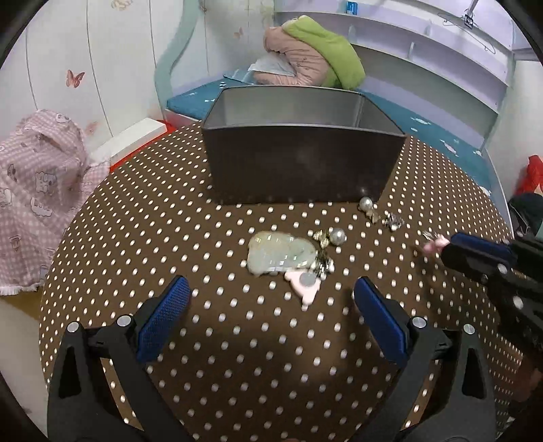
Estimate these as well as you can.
If you measured from the camera, would the spot at 388,112 or the spot at 388,137 be closer? Use a full sentence. The nearer to the camera, of the spot at 388,112 and the spot at 388,137, is the spot at 388,137.
As seen in the photo, which lies farther from the camera: the spot at 163,67 or the spot at 309,121? Use a full sentence. Of the spot at 163,67 and the spot at 309,121, the one with the larger depth is the spot at 163,67.
Estimate the distance between the camera and the spot at 239,171. I need it in inches. Use a full sentence. The camera sees the spot at 239,171 at a depth of 5.6 in.
How far away from the viewer does the spot at 181,287 sit? I need it in inches. Use a full sentence. The spot at 181,287 appears at a camera distance of 4.0 in.
What's the distance to the spot at 253,158 from the camera position? I need it in inches. Use a full sentence. Along the camera's viewing axis, the spot at 253,158 is 5.2 in out.
